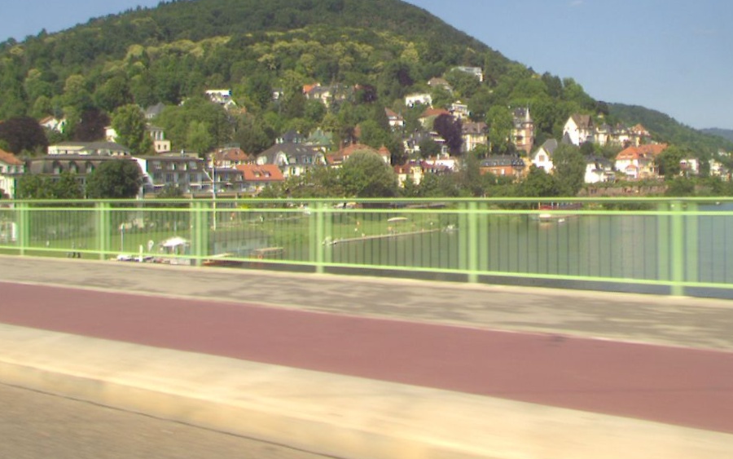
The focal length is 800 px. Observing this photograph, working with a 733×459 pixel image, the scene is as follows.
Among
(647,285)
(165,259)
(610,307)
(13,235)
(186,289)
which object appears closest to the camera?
(610,307)

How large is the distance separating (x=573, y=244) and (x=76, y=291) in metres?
6.31

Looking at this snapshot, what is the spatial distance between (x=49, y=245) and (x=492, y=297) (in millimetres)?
9740

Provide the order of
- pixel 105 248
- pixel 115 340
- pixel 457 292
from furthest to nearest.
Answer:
pixel 105 248 → pixel 457 292 → pixel 115 340

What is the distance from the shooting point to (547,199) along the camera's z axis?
9463 millimetres

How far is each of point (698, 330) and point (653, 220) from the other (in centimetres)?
207

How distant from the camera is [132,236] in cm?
1387

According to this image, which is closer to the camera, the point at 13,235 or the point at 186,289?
the point at 186,289

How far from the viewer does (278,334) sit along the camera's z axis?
7.31 metres

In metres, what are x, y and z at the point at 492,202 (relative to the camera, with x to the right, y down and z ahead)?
(1.57, -0.32, 9.91)

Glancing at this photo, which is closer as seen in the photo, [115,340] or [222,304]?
[115,340]

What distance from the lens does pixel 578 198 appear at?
9209 mm

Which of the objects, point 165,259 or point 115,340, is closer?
point 115,340

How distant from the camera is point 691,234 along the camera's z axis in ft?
27.8

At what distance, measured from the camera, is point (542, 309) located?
27.2 ft

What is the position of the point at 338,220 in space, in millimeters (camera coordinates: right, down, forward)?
(-392, -132, 11356)

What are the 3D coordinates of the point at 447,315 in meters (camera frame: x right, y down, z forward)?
(0.82, 0.82, 8.06)

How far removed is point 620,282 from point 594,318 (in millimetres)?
1564

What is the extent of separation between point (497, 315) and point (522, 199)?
6.87 feet

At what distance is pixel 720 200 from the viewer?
27.4ft

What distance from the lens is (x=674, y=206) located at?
28.1 feet

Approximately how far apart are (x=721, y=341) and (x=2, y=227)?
14.1m

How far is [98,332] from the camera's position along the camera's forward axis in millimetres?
7768
